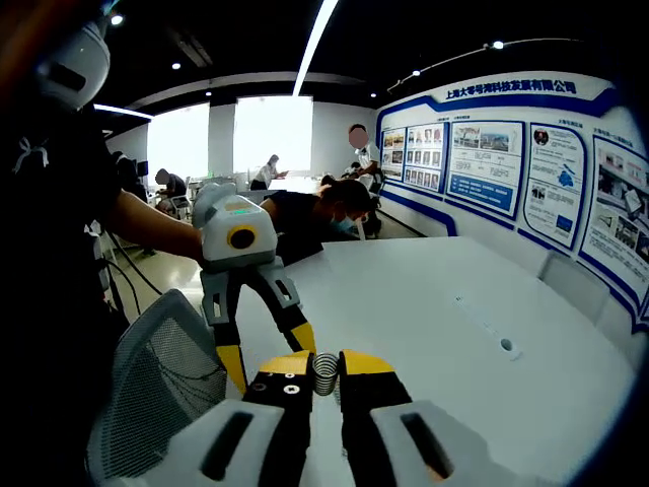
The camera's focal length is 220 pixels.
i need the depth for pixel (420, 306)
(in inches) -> 20.1
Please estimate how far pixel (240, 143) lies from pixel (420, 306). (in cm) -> 463.1
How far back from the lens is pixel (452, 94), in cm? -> 198.8
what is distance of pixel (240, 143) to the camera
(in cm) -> 385.9
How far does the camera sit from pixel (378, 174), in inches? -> 106.4
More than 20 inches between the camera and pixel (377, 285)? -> yes
